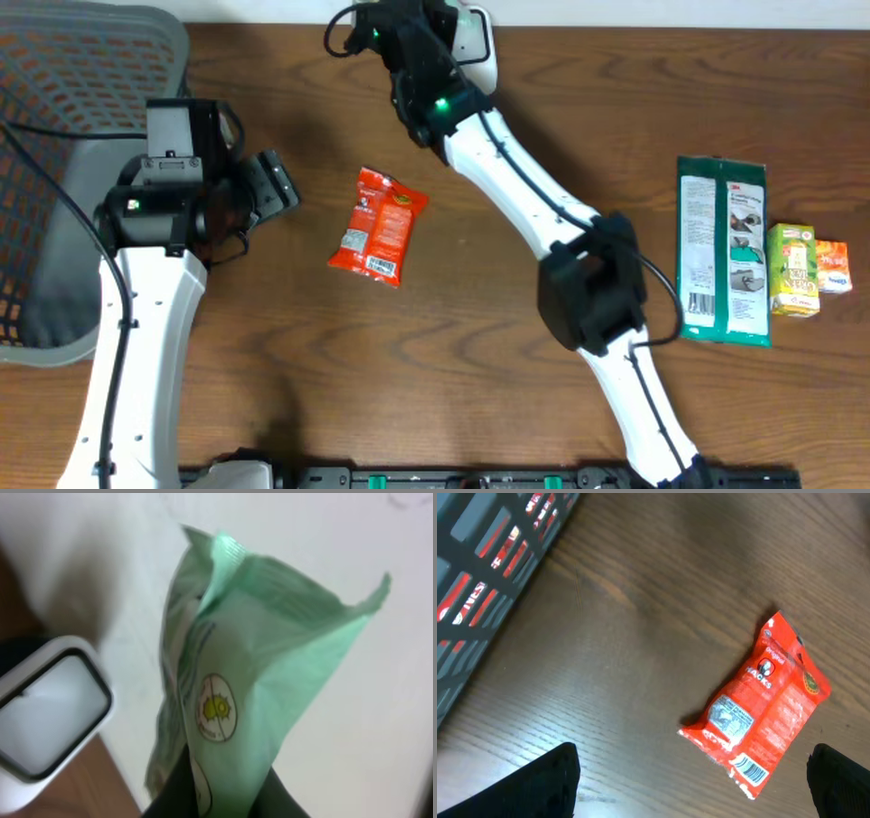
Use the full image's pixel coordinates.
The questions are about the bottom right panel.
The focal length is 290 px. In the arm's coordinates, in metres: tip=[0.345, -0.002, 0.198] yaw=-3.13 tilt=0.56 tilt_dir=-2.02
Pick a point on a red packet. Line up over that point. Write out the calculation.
Red packet: at (756, 705)
Spot straight below the gripper: (634, 696)
Error right in the picture ≈ 0.118 m
Error up in the picture ≈ -0.006 m
Picture right, in the arm's axes = (cos(yaw), sin(yaw)) = (cos(-3.13), sin(-3.13)) = (-1.000, -0.012)
Picture up, in the arm's axes = (-sin(yaw), cos(yaw)) = (0.012, -1.000)
Move = error right · picture right + error up · picture up = 0.118 · (-1.000, -0.012) + (-0.006) · (0.012, -1.000) = (-0.118, 0.005) m
Target = tip + move = (0.345, -0.002) + (-0.118, 0.005) = (0.227, 0.003) m
Length of the move = √((-0.118)² + 0.005²) = 0.118 m
Already lined up (within 0.02 m)? 0.118 ≥ 0.02, so no
